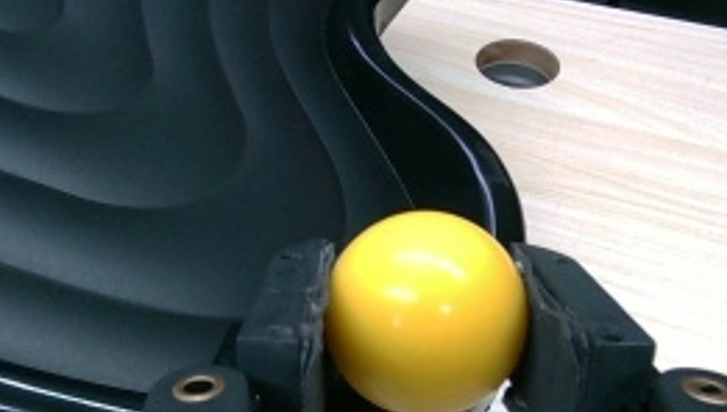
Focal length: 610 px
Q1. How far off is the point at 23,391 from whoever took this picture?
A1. 8.9 cm.

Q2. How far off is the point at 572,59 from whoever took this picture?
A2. 37.0 cm.

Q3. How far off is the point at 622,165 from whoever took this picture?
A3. 30.8 cm.

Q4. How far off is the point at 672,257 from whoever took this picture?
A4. 26.8 cm.

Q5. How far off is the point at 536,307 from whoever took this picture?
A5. 8.9 cm.

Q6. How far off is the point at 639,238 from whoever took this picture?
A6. 27.6 cm.

